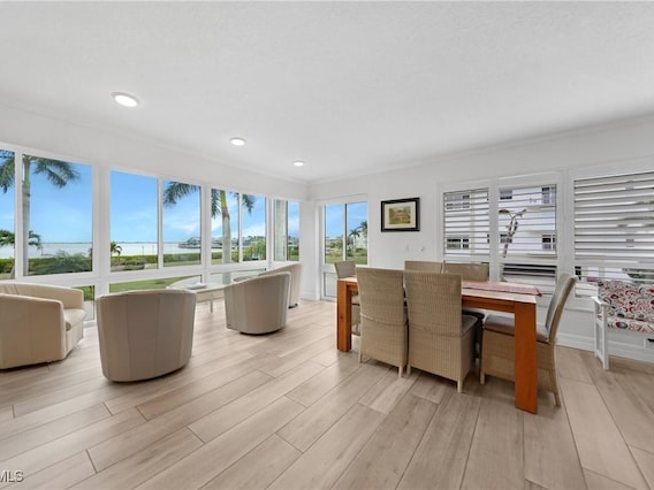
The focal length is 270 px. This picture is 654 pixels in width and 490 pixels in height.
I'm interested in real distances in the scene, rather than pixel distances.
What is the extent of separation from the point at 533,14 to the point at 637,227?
276 cm

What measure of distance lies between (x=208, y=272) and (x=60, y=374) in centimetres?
221

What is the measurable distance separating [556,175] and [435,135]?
60.8 inches

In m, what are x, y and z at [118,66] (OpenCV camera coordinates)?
(-1.61, -1.37, 1.98)

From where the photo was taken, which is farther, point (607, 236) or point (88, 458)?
point (607, 236)

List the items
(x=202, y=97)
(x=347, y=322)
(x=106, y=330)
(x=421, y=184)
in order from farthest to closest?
(x=421, y=184) > (x=347, y=322) > (x=202, y=97) > (x=106, y=330)

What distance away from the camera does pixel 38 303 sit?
2.25 metres

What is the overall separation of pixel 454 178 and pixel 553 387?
2952 mm

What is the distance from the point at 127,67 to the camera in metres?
2.00

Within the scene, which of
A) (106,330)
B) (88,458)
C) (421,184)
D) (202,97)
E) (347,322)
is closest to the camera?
(88,458)

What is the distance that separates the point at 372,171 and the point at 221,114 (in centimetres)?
292

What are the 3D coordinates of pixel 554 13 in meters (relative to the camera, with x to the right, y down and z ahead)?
(1.31, -1.35, 1.65)

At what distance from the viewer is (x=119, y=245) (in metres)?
3.38

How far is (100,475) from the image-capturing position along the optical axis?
129 centimetres

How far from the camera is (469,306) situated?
7.61ft

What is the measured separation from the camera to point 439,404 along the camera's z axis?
204 centimetres

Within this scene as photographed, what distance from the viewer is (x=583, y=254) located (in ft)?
11.0

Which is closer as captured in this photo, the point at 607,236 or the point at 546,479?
the point at 546,479

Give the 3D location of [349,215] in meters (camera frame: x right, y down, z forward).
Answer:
(0.43, -0.59, 5.50)

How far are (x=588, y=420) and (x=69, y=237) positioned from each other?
5077 mm

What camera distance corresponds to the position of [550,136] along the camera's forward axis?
349cm

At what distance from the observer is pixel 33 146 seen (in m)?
2.68

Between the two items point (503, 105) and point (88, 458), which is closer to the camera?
point (88, 458)
